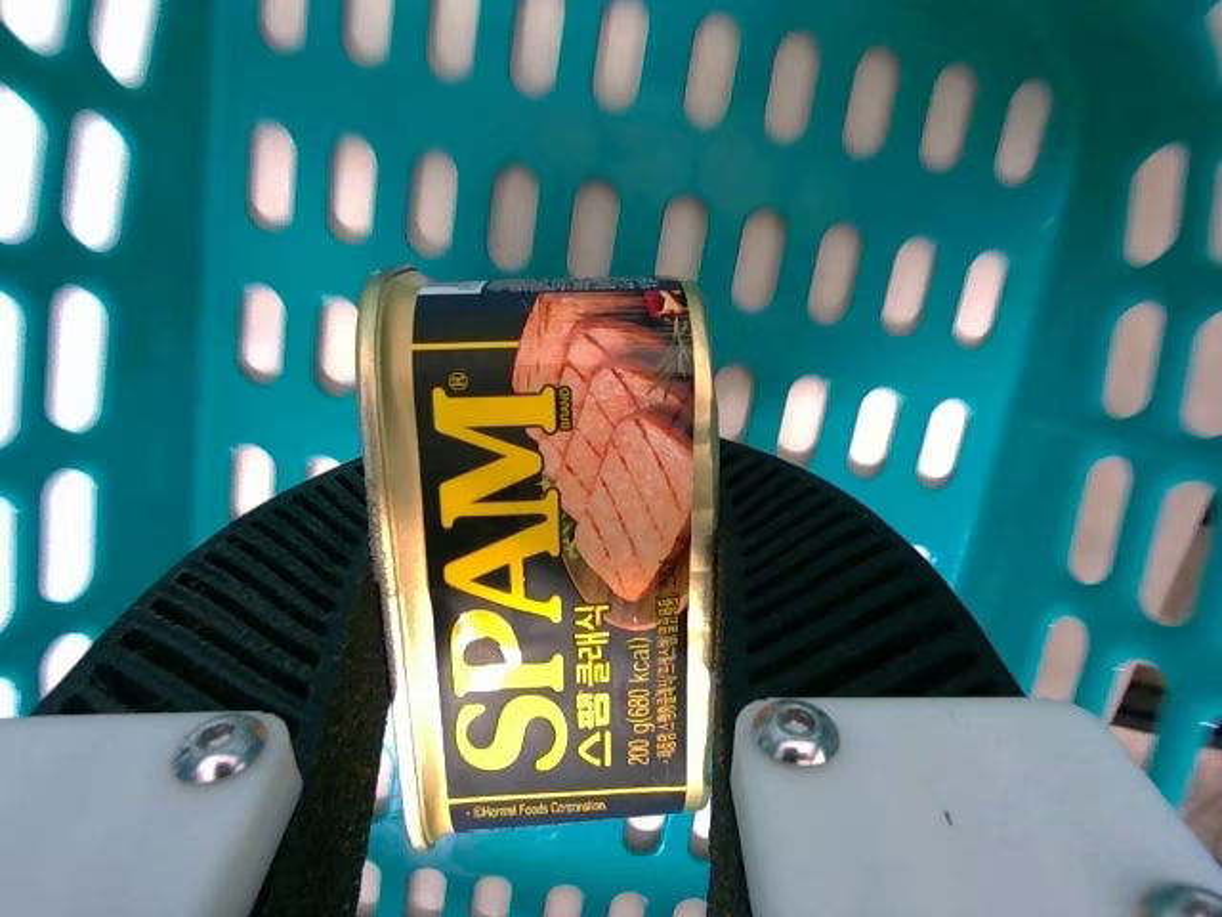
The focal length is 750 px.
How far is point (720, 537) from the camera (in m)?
0.105
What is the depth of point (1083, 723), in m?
0.068
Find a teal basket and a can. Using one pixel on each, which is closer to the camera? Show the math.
Teal basket: at (940, 209), depth ≈ 16.5 cm
Can: at (541, 425), depth ≈ 10.1 cm
Compare the depths: 10.1 < 16.5
Closer to the camera: can
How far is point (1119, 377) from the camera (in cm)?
15.4
